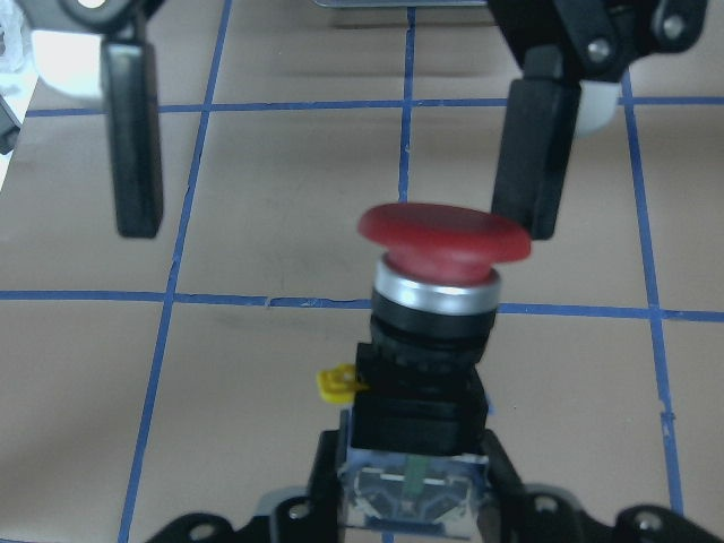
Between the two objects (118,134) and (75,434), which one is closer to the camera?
(118,134)

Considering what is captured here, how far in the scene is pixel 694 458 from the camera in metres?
0.445

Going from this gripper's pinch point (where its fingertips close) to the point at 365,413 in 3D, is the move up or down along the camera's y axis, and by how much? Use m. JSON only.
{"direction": "up", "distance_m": 0.026}

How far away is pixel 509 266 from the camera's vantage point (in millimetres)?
520

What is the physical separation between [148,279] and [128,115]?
18.94 inches

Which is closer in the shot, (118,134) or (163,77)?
(118,134)

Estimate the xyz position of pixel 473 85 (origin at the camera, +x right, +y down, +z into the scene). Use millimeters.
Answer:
(121, -211, 596)

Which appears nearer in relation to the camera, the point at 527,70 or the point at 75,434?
the point at 527,70

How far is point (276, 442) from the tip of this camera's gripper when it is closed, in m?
0.351

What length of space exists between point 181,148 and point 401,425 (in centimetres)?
56.5

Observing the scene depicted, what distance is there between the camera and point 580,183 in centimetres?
54.3

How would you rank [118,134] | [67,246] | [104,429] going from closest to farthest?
[118,134] → [104,429] → [67,246]

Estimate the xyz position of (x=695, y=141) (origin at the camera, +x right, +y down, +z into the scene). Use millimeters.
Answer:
(343, -135, 546)

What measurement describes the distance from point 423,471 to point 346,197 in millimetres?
462

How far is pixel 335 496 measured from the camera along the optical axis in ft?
0.409

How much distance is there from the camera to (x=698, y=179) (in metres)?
0.531

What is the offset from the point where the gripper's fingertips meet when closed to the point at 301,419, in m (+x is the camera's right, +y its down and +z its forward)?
(-0.073, 0.080, 0.327)

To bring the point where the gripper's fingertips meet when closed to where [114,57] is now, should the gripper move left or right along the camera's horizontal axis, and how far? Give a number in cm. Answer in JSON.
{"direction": "left", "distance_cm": 6.2}

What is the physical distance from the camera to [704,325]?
0.482m

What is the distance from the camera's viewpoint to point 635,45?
13.1 centimetres

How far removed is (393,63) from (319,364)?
362 millimetres

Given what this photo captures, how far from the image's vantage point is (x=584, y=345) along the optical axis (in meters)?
0.486

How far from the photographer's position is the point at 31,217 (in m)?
0.594

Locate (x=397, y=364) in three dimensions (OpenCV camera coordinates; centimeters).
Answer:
(0.7, 2.1, 11.9)

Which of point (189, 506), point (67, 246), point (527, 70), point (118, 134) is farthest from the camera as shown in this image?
point (67, 246)

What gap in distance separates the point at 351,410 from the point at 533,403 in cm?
39.0

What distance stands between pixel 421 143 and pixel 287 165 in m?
0.150
